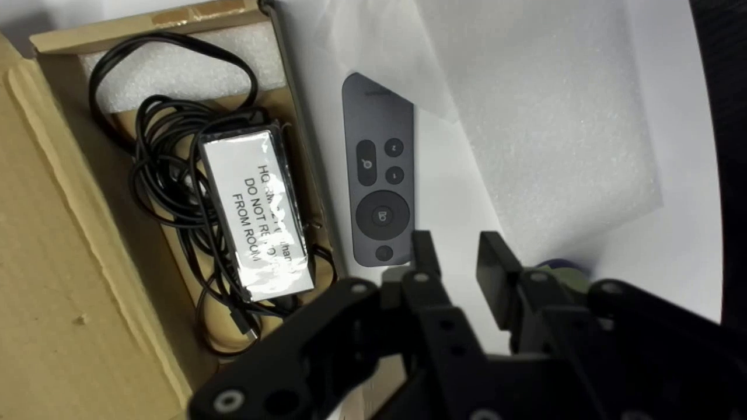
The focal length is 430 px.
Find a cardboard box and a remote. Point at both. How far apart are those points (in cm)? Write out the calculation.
Cardboard box: pixel (105, 359), depth ≈ 27.1 cm
Remote: pixel (377, 111), depth ≈ 28.0 cm
Difference across the image ≈ 23.5 cm
Depth difference = 28.0 − 27.1 = 0.9 cm
Total distance = √(difference across the image² + depth difference²) = √(23.5² + 0.9²) = 23.5 cm
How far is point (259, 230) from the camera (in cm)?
25.6
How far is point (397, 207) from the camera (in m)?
0.306
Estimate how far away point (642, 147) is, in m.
0.302
